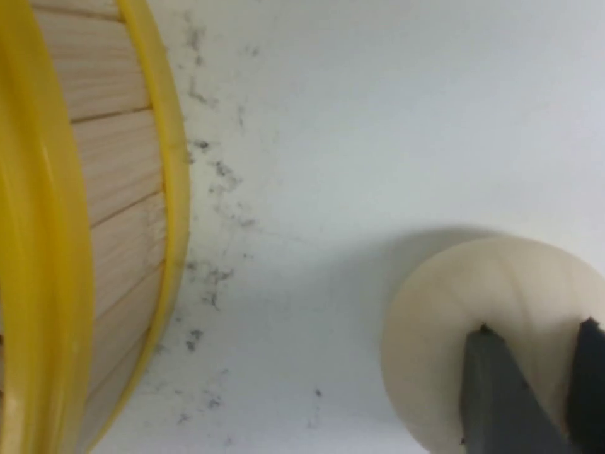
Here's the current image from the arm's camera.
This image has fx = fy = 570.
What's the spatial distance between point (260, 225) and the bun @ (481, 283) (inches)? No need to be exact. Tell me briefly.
Around 2 in.

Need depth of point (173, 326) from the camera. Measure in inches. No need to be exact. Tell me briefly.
The camera is 6 in from point (173, 326).

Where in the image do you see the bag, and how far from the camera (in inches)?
I don't see any bag in this image.

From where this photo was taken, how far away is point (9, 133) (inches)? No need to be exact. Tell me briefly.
Estimated at 3 in.

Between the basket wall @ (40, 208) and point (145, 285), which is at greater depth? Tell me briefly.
point (145, 285)

